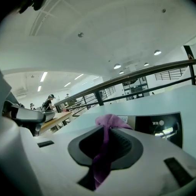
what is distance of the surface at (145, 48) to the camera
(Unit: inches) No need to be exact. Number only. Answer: 104
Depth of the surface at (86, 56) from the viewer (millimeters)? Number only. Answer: 2956
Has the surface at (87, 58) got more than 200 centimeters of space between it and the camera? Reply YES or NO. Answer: YES
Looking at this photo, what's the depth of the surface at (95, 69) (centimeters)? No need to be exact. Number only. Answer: 396
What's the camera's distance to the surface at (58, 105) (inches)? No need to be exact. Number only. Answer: 59
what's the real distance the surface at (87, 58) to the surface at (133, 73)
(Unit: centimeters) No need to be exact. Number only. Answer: 344
